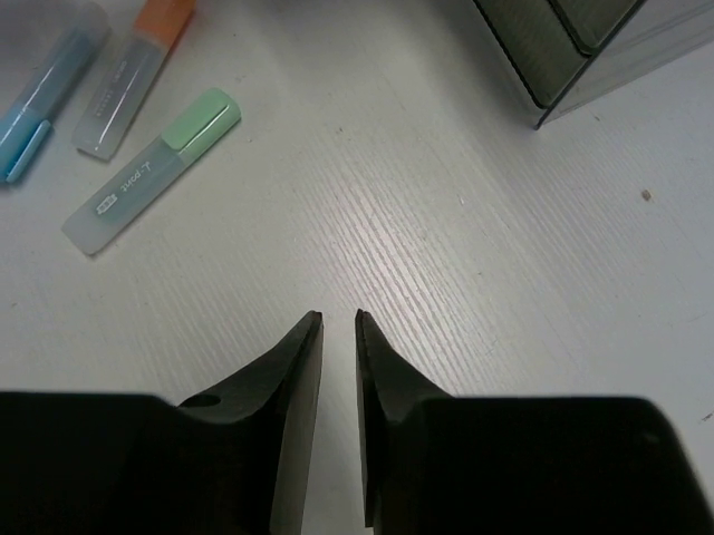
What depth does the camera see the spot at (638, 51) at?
about 22.4 centimeters
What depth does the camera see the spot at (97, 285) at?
about 24.0 centimeters
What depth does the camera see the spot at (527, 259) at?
about 25.0 centimeters
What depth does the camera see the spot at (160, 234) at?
about 24.6 centimeters
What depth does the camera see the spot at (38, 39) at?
about 26.6 centimeters
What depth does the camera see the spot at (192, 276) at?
about 24.2 centimeters
